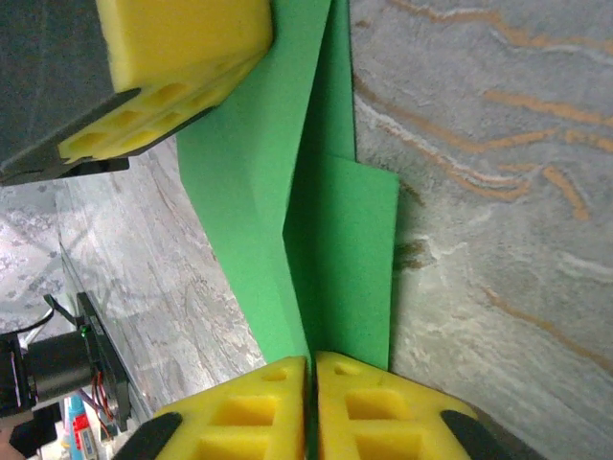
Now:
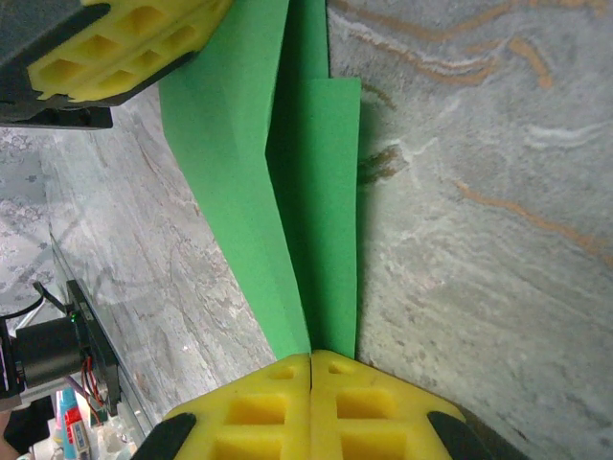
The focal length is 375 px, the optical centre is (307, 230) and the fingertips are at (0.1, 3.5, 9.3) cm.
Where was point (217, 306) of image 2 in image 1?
[234, 350]
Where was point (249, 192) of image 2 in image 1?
[270, 254]
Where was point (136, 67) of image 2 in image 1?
[157, 126]
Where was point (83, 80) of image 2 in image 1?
[107, 143]
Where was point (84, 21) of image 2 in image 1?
[115, 104]
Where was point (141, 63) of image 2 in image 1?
[161, 122]
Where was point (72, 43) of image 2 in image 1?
[101, 121]
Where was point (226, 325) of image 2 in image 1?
[243, 370]
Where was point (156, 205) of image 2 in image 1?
[171, 241]
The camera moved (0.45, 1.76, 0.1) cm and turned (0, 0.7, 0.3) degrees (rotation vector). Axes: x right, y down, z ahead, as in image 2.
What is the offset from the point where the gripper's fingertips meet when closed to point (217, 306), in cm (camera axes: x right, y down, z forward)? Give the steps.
In image 1: (234, 350)
Lens distortion: small
Corrected for the turn = (234, 350) rotated by (0, -0.7, -0.3) degrees = (230, 351)
Disparity in y = 351 - 306 = 45 px
Pixels from centre = 351 - 230 = 121 px
Depth = (focal length * move down - pixels from centre * move ahead) / disparity = (375 * 1.76 - 121 * 0.1) / 45 = (660 - 12.1) / 45 = 647.9 / 45 = 14.4 cm
Right of the camera = (x - centre x) * depth / focal length = (217 - 307) * 14.4 / 375 = -3.5 cm
Down from the camera = (y - centre y) * depth / focal length = (306 - 230) * 14.4 / 375 = 2.9 cm
From the fingertips = (right, down, depth) - fingertips = (-3.5, 2.9, 14.4) - (0.1, 3.5, 9.3) = (-3.6, -0.6, 5.1) cm
Between the fingers? no
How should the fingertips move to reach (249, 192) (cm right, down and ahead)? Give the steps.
In image 1: (270, 254)
Lens distortion: small
Corrected for the turn = (270, 254) rotated by (0, -0.7, -0.3) degrees = (265, 254)
Disparity in y = 254 - 192 = 62 px
Pixels from centre = 254 - 230 = 24 px
Depth = (focal length * move down - pixels from centre * move ahead) / disparity = (375 * 1.76 - 24 * 0.1) / 62 = (660 - 2.4) / 62 = 657.6 / 62 = 10.6 cm
Right of the camera = (x - centre x) * depth / focal length = (249 - 307) * 10.6 / 375 = -1.6 cm
Down from the camera = (y - centre y) * depth / focal length = (192 - 230) * 10.6 / 375 = -1.1 cm
From the fingertips = (right, down, depth) - fingertips = (-1.6, -1.1, 10.6) - (0.1, 3.5, 9.3) = (-1.7, -4.6, 1.3) cm
Between the fingers? no
